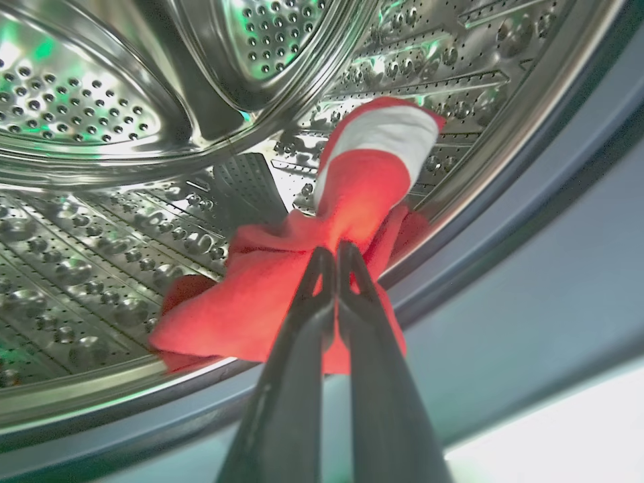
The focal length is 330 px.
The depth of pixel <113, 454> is 158 mm.
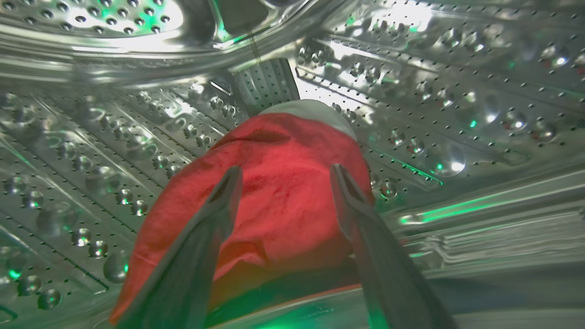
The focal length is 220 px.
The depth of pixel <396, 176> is 285 mm.
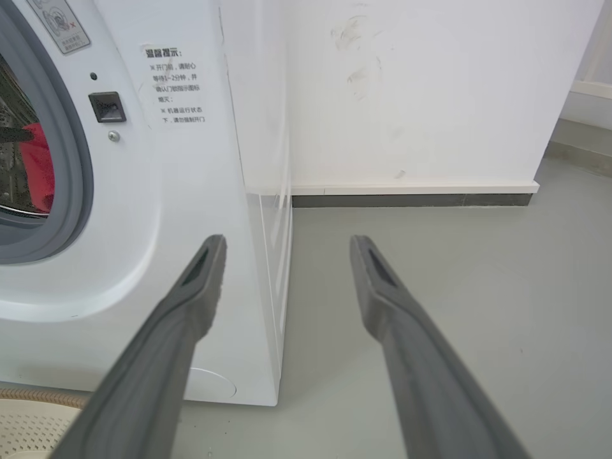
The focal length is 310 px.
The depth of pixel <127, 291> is 320 mm.
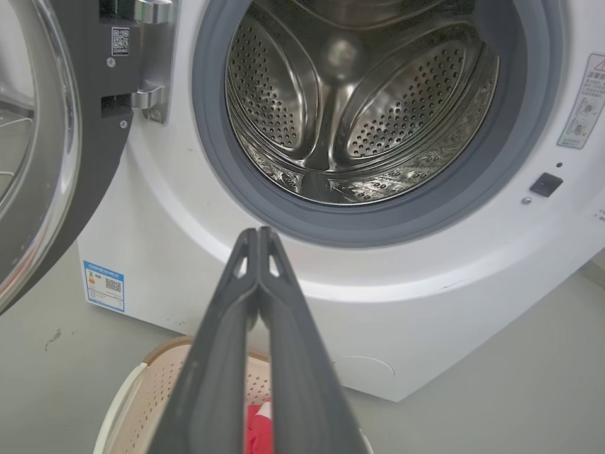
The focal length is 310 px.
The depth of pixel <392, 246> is 410 mm.
